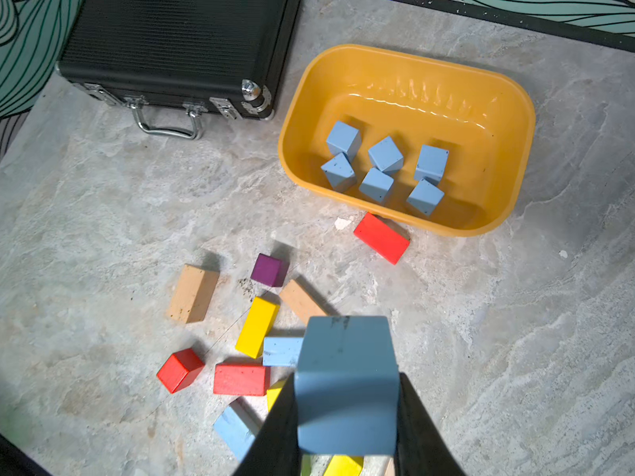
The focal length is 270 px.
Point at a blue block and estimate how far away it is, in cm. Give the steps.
Position in the image: (345, 375)
Opposite edges: (294, 386), (399, 385)
Size in the image = sqrt((399 - 294)^2 + (386 - 385)^2) = 105 px
Actual size ≈ 3.1 cm
Distance = focal length * actual size / size in the image = 270 * 3.1 / 105 = 8.0 cm
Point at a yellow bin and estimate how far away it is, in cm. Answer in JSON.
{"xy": [457, 108], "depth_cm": 32.5}
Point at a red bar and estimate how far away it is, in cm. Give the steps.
Position in the image: (377, 235)
Opposite edges: (360, 222), (402, 253)
Size in the image = sqrt((402 - 360)^2 + (253 - 222)^2) = 52 px
Actual size ≈ 5.9 cm
Distance = focal length * actual size / size in the image = 270 * 5.9 / 52 = 30.6 cm
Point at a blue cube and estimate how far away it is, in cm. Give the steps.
Position in the image: (385, 156)
Opposite edges: (374, 165), (398, 149)
Size in the image = sqrt((398 - 374)^2 + (165 - 149)^2) = 29 px
Actual size ≈ 3.3 cm
Distance = focal length * actual size / size in the image = 270 * 3.3 / 29 = 30.7 cm
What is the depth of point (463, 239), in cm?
31.2
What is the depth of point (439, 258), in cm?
31.1
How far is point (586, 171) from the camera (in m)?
0.31
